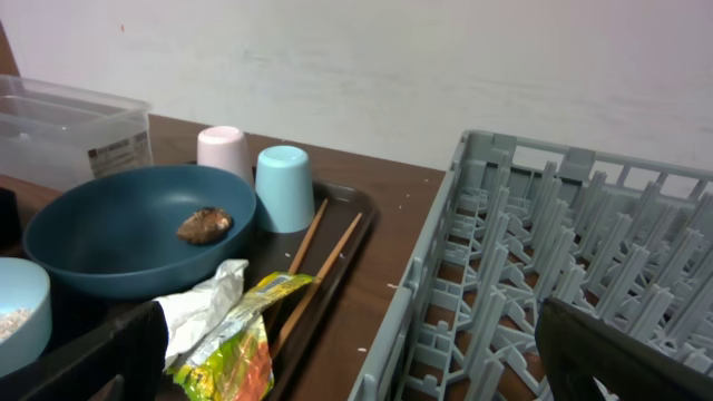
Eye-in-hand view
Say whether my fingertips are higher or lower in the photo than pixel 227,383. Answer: Higher
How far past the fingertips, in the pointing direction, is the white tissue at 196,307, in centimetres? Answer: 13.6 cm
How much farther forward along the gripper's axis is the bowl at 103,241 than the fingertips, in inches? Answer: 9.8 in
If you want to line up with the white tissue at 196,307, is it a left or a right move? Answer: Left
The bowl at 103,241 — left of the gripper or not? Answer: Yes
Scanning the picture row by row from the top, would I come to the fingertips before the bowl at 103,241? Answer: No
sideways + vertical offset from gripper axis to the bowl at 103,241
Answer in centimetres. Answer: Left 26.3 cm and down 12.5 cm
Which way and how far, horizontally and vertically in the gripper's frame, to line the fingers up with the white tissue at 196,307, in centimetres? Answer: Left 11.7 cm and down 11.3 cm
